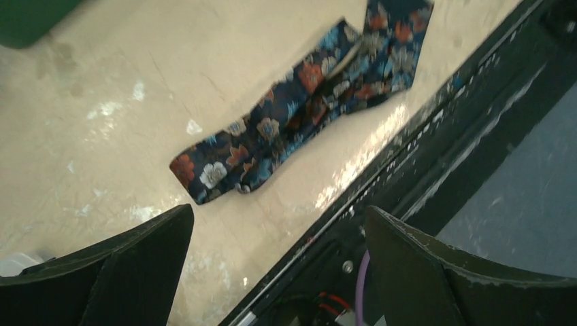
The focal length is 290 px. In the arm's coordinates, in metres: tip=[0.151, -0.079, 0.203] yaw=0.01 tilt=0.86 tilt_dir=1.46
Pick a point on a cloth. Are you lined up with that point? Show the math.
Cloth: at (229, 162)
Spot straight below the gripper: (261, 187)
Gap right in the image ≈ -0.035 m
Gap up in the image ≈ 0.028 m
Image right, in the arm's axes = (cos(yaw), sin(yaw)) = (cos(0.01), sin(0.01)) = (1.000, 0.010)
Image up, in the arm's axes = (-sin(yaw), cos(yaw)) = (-0.010, 1.000)
Move = gap right * image right + gap up * image up = -0.035 * (1.000, 0.010) + 0.028 * (-0.010, 1.000) = (-0.035, 0.028) m
Goal = tip + move = (0.151, -0.079) + (-0.035, 0.028) = (0.116, -0.051) m
Distance to move = sqrt((-0.035)^2 + 0.028^2) = 0.045 m
Lined up (within 0.02 m)? 0.045 >= 0.02, so no
